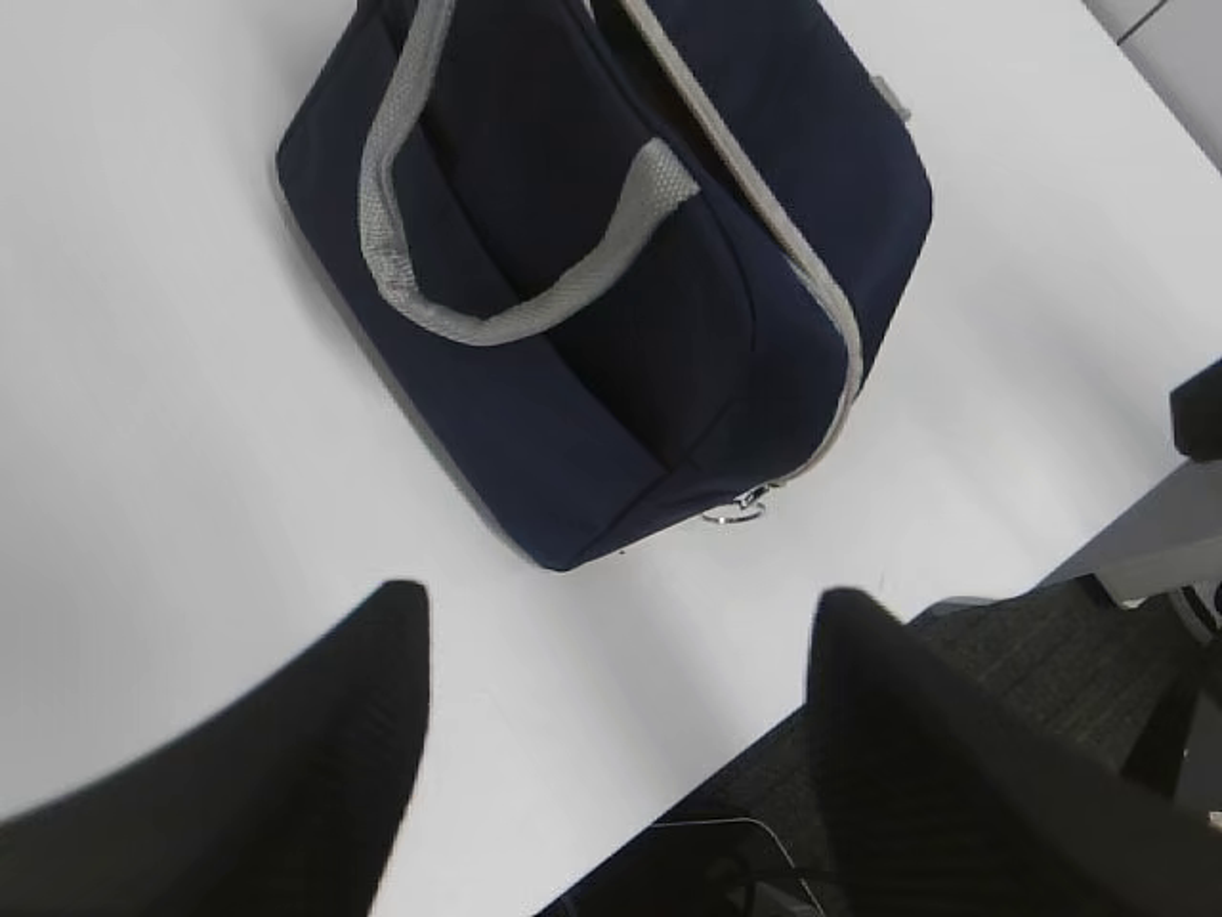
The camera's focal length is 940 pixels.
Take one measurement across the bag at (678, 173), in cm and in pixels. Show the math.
Physical span ≈ 23.2 cm
Edge pixels: (386, 362), (855, 60)
Span in the image = √((855 - 386)² + (362 - 60)²) = 558 px
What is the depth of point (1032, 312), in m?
0.586
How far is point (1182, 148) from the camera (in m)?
0.696
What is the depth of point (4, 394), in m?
0.400
